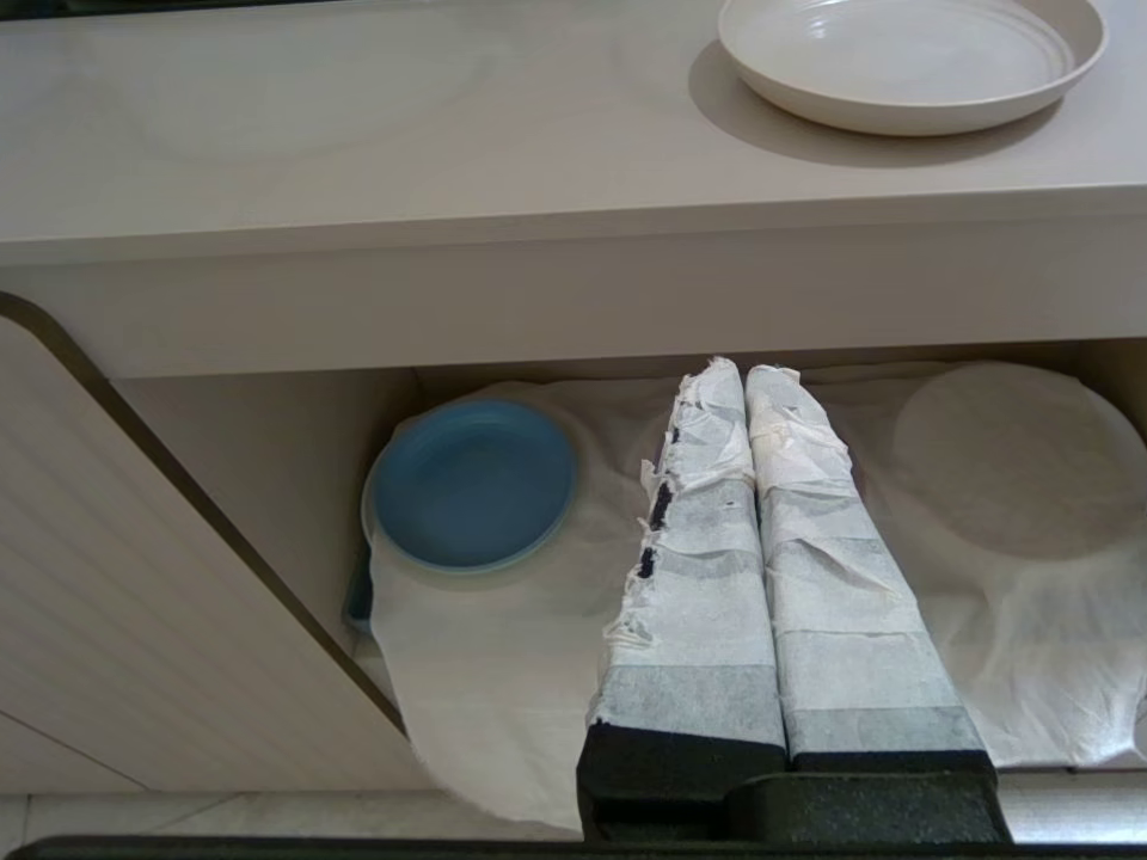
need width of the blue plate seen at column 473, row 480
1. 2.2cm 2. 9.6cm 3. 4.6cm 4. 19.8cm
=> 4
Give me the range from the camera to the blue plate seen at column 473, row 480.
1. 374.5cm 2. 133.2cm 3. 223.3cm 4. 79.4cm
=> 4
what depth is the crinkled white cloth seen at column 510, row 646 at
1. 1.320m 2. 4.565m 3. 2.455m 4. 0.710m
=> 4
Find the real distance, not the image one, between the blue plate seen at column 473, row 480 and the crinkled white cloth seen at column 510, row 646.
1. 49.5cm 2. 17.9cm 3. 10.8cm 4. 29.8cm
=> 2
